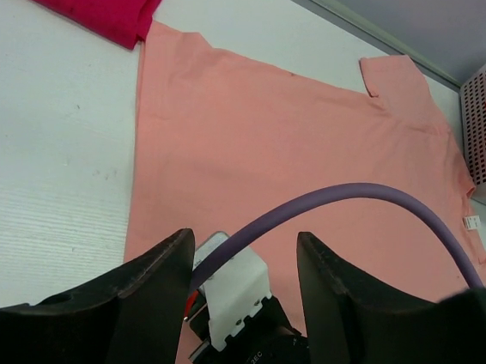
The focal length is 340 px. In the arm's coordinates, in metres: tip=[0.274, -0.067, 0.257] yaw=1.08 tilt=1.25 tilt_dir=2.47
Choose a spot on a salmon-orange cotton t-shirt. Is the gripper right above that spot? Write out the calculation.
Salmon-orange cotton t-shirt: pixel (239, 135)
Spot straight below the gripper: (246, 236)
Gap right in the picture ≈ 0.104 m (as if seen from straight overhead; perspective puts the point's pixel left of the landing spot)
Gap up in the picture ≈ 0.192 m
Picture right, in the arm's axes = (cos(yaw), sin(yaw)) = (cos(1.08), sin(1.08)) = (0.471, 0.882)
Picture up, in the arm's axes = (-sin(yaw), cos(yaw)) = (-0.882, 0.471)
Move = gap right × picture right + gap up × picture up = 0.104 × (0.471, 0.882) + 0.192 × (-0.882, 0.471) = (-0.120, 0.182) m
Goal = tip + move = (0.274, -0.067) + (-0.120, 0.182) = (0.154, 0.115) m
Distance to move = √((-0.120)² + 0.182²) = 0.218 m
Lined up (within 0.02 m)? 0.218 ≥ 0.02, so no
